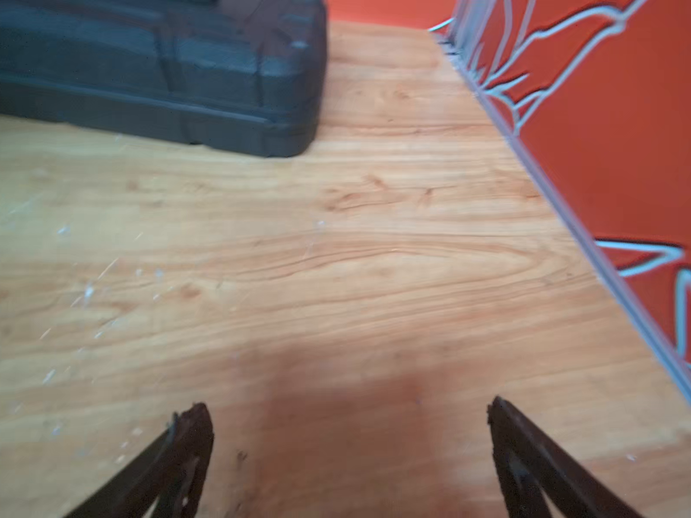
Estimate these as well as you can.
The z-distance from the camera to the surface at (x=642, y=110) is 23.3 centimetres.
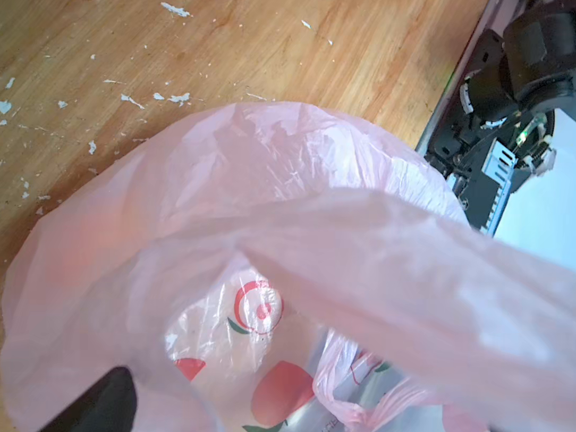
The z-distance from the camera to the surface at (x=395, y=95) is 40.6 centimetres.
